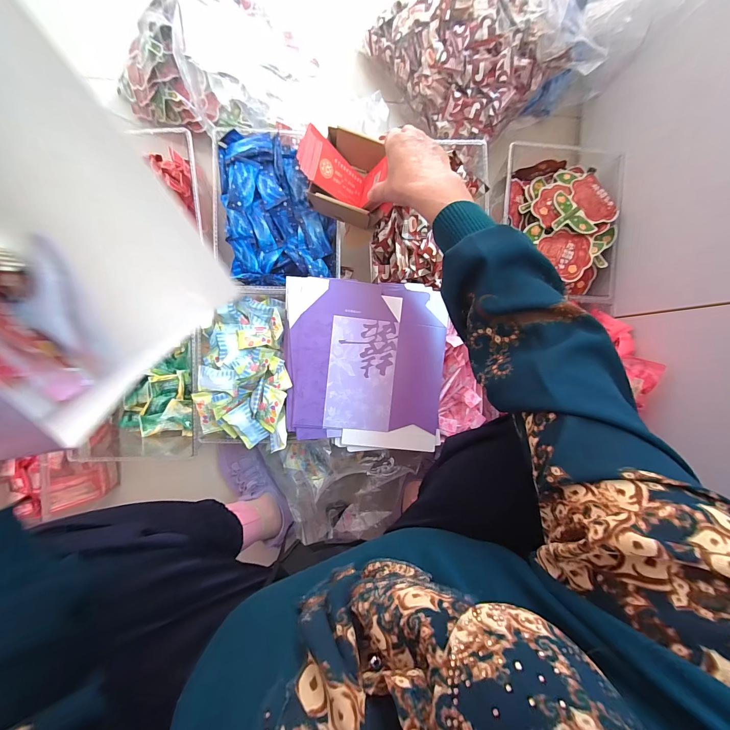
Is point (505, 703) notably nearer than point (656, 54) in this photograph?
Yes

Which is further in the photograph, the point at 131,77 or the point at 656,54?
the point at 131,77

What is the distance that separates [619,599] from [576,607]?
20 millimetres

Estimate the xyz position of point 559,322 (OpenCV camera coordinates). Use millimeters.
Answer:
(150, -33, 246)

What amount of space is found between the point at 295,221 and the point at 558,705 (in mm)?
522

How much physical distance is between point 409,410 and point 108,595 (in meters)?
0.374

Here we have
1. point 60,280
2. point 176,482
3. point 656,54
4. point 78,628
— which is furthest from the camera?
point 176,482

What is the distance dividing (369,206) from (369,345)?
0.633 ft

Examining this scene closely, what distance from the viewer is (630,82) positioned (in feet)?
1.300

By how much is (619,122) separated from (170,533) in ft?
2.376

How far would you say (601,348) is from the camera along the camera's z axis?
228 mm

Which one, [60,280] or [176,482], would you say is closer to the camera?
[60,280]

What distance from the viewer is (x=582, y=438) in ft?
0.630

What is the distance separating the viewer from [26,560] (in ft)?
0.675

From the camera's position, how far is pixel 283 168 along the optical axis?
1.454 feet

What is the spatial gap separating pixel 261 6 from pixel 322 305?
1.560 feet

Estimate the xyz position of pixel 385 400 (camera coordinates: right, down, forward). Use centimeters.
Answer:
(3.0, 5.3, 47.1)

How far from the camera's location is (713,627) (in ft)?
0.390

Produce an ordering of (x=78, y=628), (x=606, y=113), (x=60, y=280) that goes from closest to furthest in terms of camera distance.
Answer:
(x=60, y=280)
(x=78, y=628)
(x=606, y=113)

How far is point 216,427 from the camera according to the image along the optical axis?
48.5cm

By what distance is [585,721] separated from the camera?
104 mm

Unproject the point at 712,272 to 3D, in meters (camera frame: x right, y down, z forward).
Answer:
(0.358, -0.095, 0.328)

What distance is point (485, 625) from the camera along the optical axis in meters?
0.140
